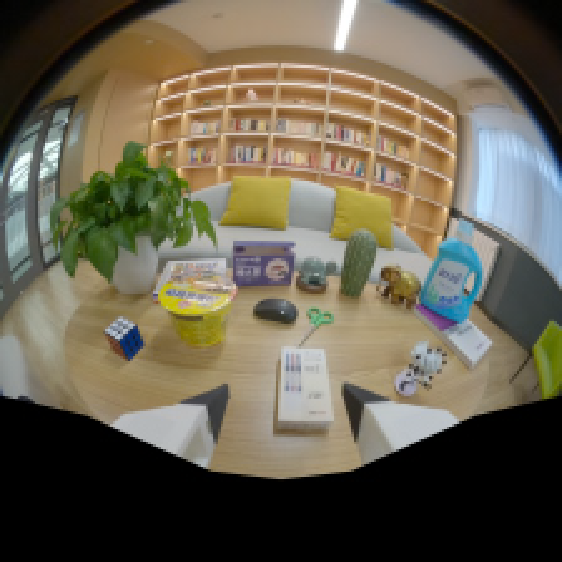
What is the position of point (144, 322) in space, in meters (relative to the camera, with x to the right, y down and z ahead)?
(-0.300, 0.088, 0.409)

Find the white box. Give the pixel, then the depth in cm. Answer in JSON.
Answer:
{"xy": [302, 387], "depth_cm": 29.6}

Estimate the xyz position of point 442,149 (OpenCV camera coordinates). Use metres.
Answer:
(1.945, -1.607, 1.664)

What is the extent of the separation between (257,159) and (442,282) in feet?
8.18

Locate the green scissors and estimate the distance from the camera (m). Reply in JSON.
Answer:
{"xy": [317, 319], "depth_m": 0.482}

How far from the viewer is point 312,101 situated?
6.211ft

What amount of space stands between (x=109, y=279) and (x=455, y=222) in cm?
305.5

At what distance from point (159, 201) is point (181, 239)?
0.522 ft

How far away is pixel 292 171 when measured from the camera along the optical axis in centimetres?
240.1

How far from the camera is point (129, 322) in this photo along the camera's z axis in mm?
324

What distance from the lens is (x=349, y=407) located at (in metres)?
0.11

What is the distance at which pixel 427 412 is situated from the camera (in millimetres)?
68

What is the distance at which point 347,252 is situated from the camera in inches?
21.71

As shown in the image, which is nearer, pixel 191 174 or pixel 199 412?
pixel 199 412

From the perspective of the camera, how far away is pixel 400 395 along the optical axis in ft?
1.00

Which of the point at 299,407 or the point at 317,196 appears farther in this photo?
the point at 317,196

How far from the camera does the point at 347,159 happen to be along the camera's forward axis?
2.23 metres

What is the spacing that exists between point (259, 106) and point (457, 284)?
97.05 inches

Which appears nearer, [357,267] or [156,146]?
[357,267]
